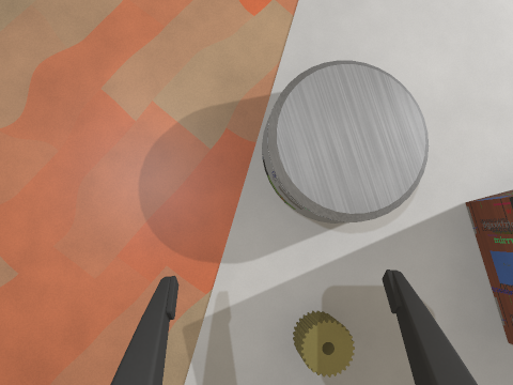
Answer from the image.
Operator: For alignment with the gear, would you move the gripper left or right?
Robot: right
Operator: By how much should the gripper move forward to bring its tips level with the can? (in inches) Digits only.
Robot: 2.8
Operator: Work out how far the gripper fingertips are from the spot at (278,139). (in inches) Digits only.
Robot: 2.9
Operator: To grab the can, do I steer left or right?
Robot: right
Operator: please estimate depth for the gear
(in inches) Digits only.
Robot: 7.2
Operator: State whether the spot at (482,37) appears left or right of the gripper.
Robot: right
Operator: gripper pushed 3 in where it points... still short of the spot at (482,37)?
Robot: yes
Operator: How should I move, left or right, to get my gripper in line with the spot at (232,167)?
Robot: left
